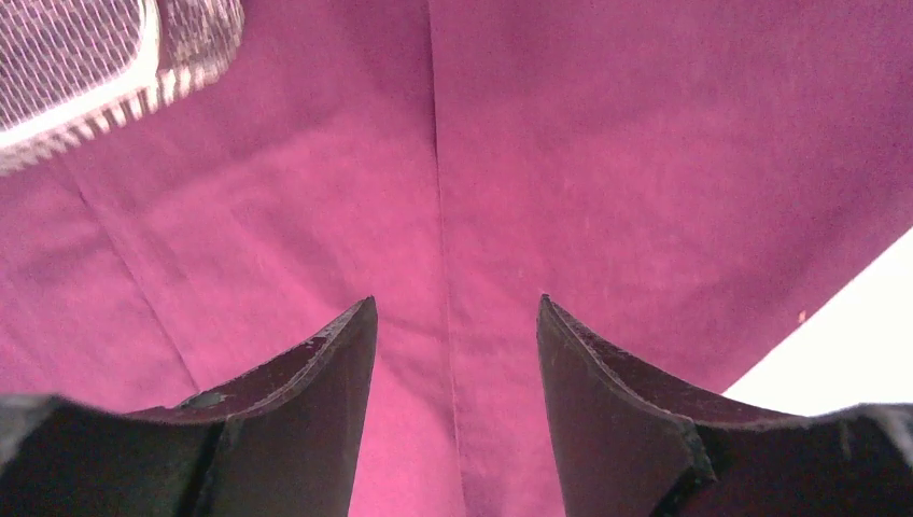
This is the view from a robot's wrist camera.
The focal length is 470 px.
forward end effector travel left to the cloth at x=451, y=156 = 87 mm
